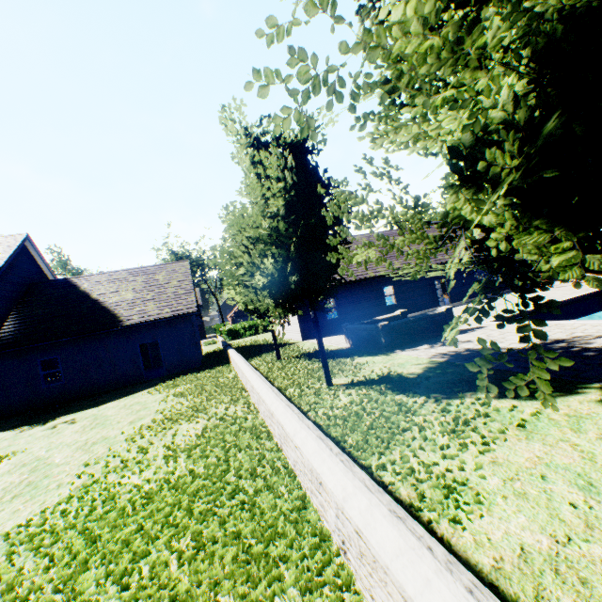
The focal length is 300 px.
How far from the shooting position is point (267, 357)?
16.3 meters

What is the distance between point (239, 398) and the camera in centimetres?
934

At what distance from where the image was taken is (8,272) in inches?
739

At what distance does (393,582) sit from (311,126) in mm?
2831

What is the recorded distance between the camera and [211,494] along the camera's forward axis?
4.36 m

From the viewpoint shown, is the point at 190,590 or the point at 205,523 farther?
the point at 205,523

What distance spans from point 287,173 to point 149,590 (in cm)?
720

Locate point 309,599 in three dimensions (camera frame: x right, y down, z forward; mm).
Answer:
(72, 2420, 2439)

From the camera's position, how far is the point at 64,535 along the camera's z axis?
4.06 m

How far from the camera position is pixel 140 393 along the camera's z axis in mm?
13930

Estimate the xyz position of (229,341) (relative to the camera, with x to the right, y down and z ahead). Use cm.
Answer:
(-867, 493, 3625)

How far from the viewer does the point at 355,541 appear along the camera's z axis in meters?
2.40

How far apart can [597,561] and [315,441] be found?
2.44 m

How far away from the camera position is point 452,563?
170 cm

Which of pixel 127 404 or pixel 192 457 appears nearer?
pixel 192 457

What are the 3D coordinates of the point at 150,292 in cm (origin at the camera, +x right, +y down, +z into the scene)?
(-1017, -60, 2028)

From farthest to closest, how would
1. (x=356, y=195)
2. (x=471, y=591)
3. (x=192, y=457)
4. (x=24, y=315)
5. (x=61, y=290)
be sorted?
(x=61, y=290) → (x=24, y=315) → (x=192, y=457) → (x=356, y=195) → (x=471, y=591)

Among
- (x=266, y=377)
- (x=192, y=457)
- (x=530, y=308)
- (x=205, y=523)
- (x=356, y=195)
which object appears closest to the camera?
(x=356, y=195)

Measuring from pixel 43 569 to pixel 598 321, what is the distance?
1361 centimetres

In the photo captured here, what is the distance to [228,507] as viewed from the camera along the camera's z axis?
3.98m

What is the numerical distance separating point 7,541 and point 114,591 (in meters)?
2.79

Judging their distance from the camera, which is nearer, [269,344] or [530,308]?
[530,308]

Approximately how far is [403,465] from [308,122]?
419cm
